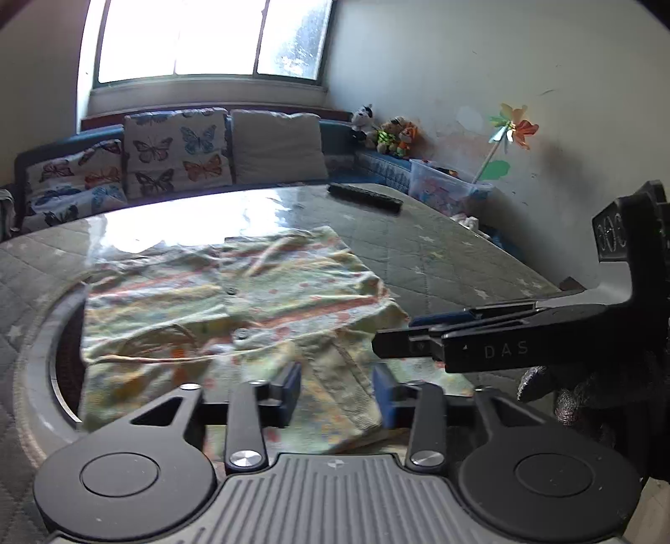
farther of pixel <342, 339> and pixel <466, 215>: Pixel <466, 215>.
pixel <264, 203>-to-pixel <314, 100> depth gap: 1.98 metres.
sensor-to-pixel <117, 222> distance: 0.42 metres.
measured depth of pixel <226, 42>: 1.87 metres.
pixel <147, 190> depth: 1.36 metres.
straight-line distance pixel <466, 215> to pixel <147, 190>: 1.71 metres.
Euclidean distance pixel <117, 222> to pixel <226, 42>: 2.56 metres.
